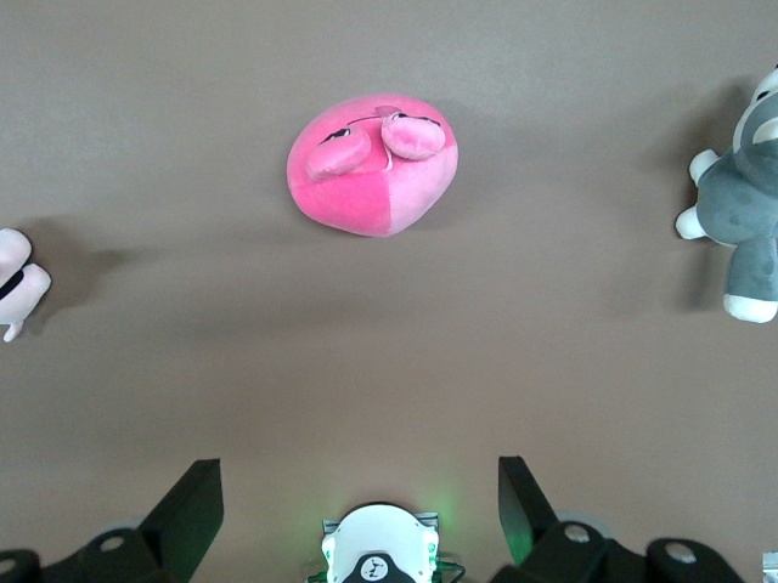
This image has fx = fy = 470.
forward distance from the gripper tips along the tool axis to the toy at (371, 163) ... 29.4 centimeters.
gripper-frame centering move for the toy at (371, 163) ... Left 0.6 centimeters, up 14.8 centimeters.
